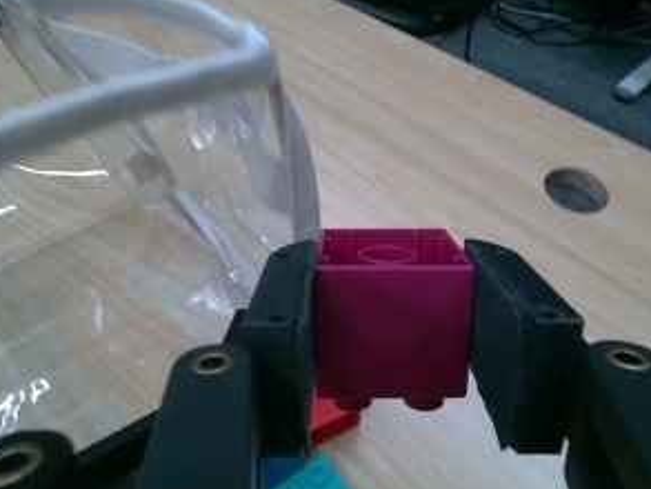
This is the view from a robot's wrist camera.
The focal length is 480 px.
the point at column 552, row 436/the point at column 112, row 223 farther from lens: The point at column 112, row 223
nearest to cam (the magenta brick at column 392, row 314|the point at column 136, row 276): The magenta brick at column 392, row 314
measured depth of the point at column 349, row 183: 37.4 centimeters
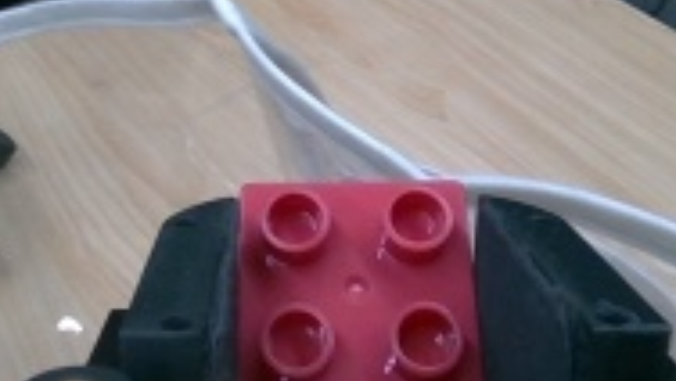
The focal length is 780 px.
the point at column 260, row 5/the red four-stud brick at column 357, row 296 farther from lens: The point at column 260, row 5
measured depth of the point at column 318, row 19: 55.4 centimeters
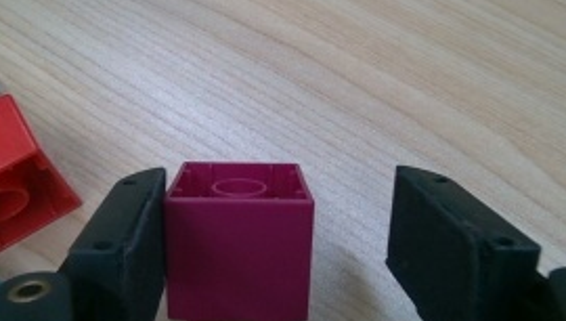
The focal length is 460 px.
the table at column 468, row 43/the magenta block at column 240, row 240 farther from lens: The table
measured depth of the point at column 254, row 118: 13.9 centimeters
